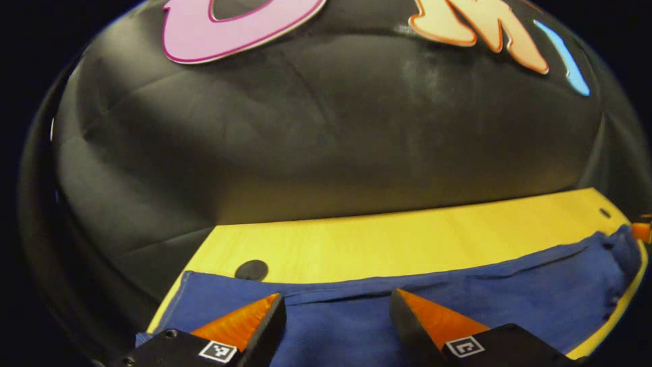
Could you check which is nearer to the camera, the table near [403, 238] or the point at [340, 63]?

point at [340, 63]

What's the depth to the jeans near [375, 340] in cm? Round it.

15

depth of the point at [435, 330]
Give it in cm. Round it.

7

